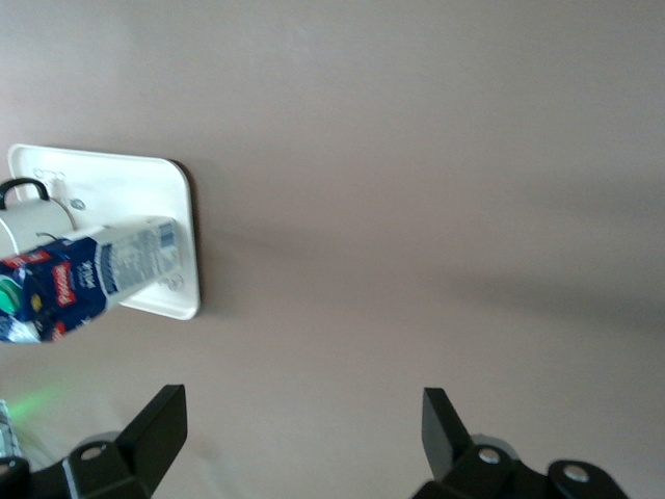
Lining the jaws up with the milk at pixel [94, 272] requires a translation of 242 mm to the left and 7 mm up.
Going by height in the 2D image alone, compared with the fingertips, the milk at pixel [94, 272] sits higher.
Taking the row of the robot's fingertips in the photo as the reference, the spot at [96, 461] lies below it.
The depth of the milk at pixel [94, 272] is 422 mm.
